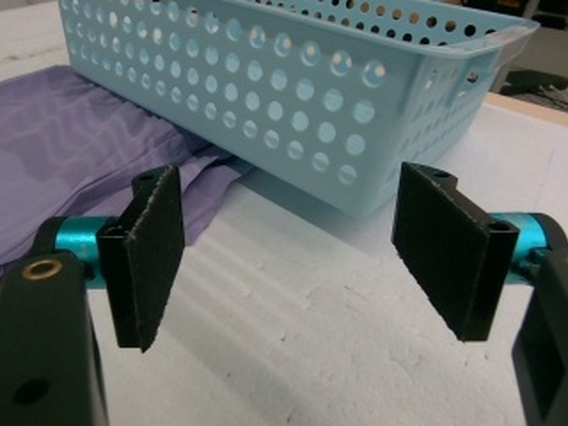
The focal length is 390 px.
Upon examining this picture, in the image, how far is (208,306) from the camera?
179 mm

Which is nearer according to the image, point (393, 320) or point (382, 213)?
point (393, 320)

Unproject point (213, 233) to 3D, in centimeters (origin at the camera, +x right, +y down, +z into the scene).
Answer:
(-4.0, 1.2, 21.7)

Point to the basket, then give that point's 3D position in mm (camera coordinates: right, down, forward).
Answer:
(309, 98), at (11, -52, 177)

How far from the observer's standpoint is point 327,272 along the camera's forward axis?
20.0 centimetres

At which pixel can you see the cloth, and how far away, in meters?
[16, 160], 0.238 meters

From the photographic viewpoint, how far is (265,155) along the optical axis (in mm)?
209

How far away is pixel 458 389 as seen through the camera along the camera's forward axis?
159mm

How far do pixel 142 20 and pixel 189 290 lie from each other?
0.16m

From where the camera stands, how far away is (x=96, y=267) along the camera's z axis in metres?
0.08

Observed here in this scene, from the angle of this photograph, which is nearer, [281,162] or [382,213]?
[281,162]

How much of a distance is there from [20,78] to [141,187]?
0.932 feet

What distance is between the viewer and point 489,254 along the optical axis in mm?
77

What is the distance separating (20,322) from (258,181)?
20.5 centimetres

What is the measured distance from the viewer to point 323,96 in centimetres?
17.2

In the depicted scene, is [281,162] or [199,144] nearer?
[281,162]

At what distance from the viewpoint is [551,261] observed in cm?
7.3

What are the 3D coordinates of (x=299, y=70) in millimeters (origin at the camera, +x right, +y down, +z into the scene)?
(7, -64, 174)
